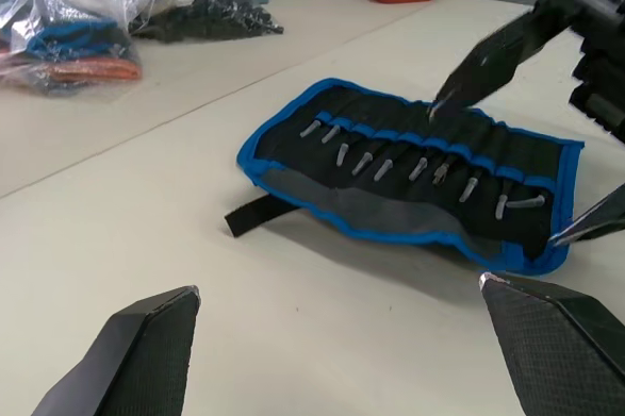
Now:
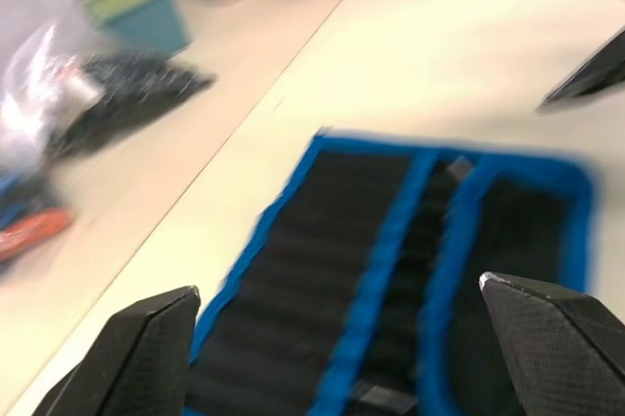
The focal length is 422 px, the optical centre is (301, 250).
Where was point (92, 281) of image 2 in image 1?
[150, 116]
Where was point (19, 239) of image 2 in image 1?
[94, 72]
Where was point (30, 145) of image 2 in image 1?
[123, 9]
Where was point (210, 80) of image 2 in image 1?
[277, 30]
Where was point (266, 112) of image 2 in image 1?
[320, 63]
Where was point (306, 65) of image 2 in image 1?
[360, 46]
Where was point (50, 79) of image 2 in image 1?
out of view
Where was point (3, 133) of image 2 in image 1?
out of view
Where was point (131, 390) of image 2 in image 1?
on the gripper
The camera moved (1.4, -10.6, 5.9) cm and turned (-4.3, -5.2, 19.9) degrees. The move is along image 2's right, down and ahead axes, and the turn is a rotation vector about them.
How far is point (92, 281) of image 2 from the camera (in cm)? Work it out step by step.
In image 1: (150, 116)
Lens distortion: small
With the camera's turn undone = (150, 116) rotated by (4.3, 5.2, -19.9) degrees = (147, 139)
Parallax in y = 139 - 281 = -142 px
Pixels from centre = 139 - 250 = -111 px
Depth = (focal length · move down - pixels from centre · move ahead) / parallax = (422 · (-10.6) - (-111) · 5.9) / (-142) = (-4473.2 - (-654.9)) / (-142) = -3818.3 / (-142) = 26.9 cm
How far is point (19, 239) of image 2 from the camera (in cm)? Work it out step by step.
In image 1: (94, 72)
Lens distortion: small
With the camera's turn undone = (94, 72) rotated by (4.3, 5.2, -19.9) degrees = (82, 118)
Parallax in y = 118 - 239 = -121 px
Pixels from centre = 118 - 250 = -132 px
Depth = (focal length · move down - pixels from centre · move ahead) / parallax = (422 · (-10.6) - (-132) · 5.9) / (-121) = (-4473.2 - (-778.8)) / (-121) = -3694.4 / (-121) = 30.5 cm
